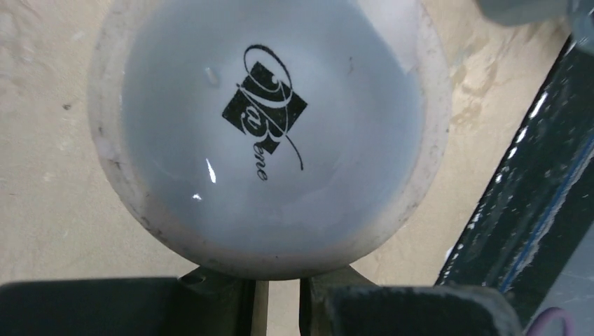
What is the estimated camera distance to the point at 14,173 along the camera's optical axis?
0.150 meters

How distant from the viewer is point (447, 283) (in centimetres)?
23.7

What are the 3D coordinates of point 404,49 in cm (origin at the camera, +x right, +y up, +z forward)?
(2.7, 3.1, 7.8)

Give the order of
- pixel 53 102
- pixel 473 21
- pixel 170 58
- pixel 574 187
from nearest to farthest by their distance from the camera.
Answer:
pixel 170 58 < pixel 53 102 < pixel 473 21 < pixel 574 187

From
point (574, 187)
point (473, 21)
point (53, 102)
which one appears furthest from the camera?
point (574, 187)

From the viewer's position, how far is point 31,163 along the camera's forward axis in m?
0.151

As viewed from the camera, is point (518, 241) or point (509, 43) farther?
point (518, 241)

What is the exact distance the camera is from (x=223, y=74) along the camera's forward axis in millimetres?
83

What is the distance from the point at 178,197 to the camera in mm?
81

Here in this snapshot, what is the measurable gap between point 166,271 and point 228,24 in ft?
0.518

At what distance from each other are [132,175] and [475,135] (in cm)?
21.3

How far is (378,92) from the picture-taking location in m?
0.082

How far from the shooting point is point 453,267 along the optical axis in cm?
23.4

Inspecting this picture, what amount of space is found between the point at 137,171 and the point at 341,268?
0.060 m

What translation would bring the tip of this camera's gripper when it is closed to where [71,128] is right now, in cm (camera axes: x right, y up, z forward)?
(-10.9, 4.6, 0.3)

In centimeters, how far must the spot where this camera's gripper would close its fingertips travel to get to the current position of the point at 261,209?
6.5

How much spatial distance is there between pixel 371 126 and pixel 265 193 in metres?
0.035

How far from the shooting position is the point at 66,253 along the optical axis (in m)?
0.167

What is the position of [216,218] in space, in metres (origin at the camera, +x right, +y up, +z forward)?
(-0.023, -0.013, 0.082)

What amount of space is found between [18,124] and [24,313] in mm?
162

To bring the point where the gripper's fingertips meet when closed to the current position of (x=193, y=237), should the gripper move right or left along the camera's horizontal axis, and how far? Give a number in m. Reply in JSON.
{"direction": "left", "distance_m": 0.021}

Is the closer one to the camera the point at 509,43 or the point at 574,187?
the point at 509,43

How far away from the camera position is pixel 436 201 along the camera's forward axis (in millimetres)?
216

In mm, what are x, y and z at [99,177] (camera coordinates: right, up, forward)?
(-109, -4, 160)

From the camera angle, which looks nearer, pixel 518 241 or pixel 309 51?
pixel 309 51

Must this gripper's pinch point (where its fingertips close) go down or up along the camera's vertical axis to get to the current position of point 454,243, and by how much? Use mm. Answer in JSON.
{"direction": "down", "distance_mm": 32}
